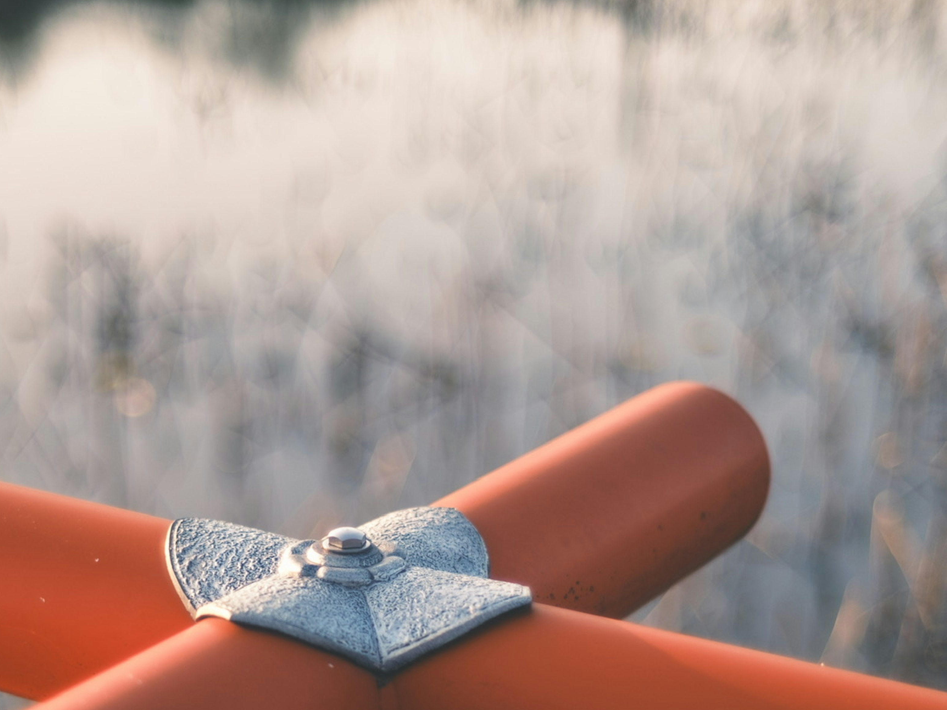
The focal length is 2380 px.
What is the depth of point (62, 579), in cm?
105.8
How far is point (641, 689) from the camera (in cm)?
93.2
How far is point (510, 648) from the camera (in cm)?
95.9
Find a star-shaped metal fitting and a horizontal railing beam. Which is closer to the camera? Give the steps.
Star-shaped metal fitting: at (346, 584), depth ≈ 100.0 cm
Horizontal railing beam: at (623, 500), depth ≈ 116.7 cm
Depths: 100.0 < 116.7
Closer to the camera: star-shaped metal fitting
